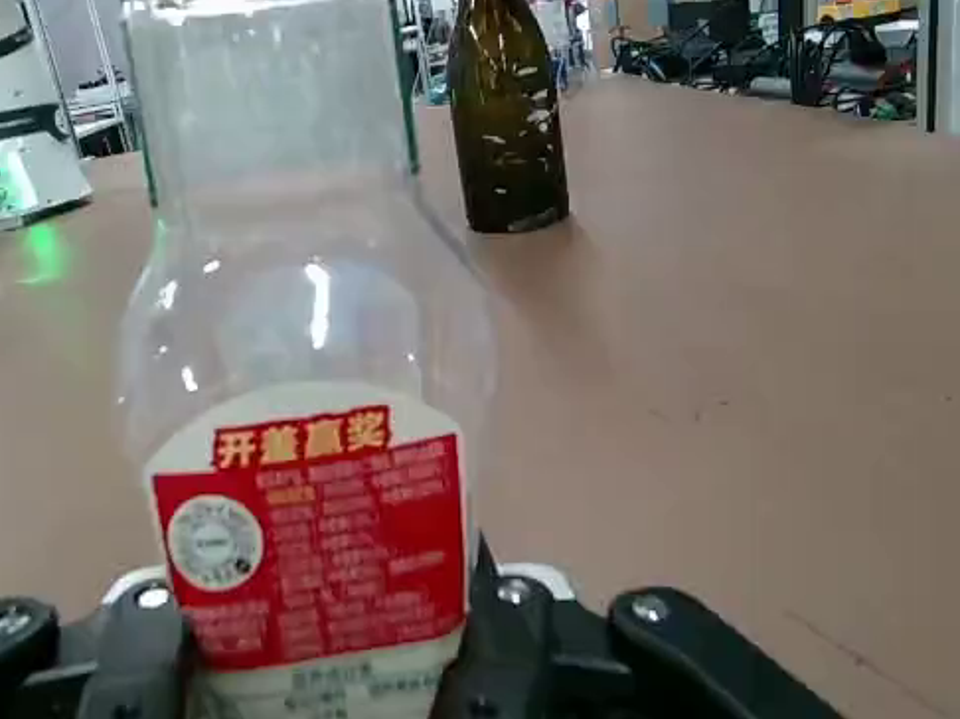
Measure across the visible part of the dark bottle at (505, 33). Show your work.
Actual span ≈ 6.8 cm
Edge pixels: (450, 39), (539, 30)
Span in the image = sqrt((539 - 450)^2 + (39 - 30)^2) = 89 px
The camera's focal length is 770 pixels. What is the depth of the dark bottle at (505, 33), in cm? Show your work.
Distance = focal length * actual span / span in the image = 770 * 6.8 / 89 = 58.8 cm
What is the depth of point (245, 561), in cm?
10.1
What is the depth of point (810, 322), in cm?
37.6
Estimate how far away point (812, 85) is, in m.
0.93
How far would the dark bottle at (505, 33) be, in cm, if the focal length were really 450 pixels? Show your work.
Distance = focal length * actual span / span in the image = 450 * 6.8 / 89 = 34.4 cm
